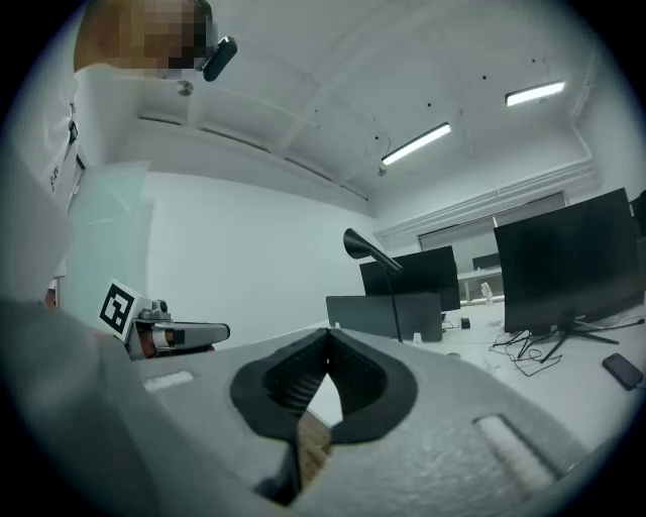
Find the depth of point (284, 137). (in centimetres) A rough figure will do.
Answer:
201
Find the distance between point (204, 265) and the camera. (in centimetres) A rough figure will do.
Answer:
131
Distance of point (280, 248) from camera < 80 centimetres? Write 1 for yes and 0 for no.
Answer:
0
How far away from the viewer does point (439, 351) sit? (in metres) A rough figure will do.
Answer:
0.50
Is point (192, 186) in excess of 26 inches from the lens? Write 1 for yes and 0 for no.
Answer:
1
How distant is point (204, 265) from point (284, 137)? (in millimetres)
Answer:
2155
